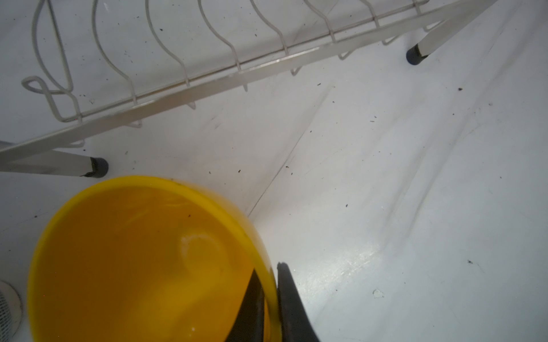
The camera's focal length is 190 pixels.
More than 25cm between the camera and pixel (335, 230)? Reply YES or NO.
NO
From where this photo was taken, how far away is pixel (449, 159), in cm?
18.4cm
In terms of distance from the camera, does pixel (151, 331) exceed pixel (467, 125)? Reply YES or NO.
NO
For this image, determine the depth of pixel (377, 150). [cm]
18.0cm
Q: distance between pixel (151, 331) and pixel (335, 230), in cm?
14.6cm
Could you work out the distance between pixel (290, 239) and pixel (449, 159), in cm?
16.9cm
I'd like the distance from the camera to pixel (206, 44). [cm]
17.6cm
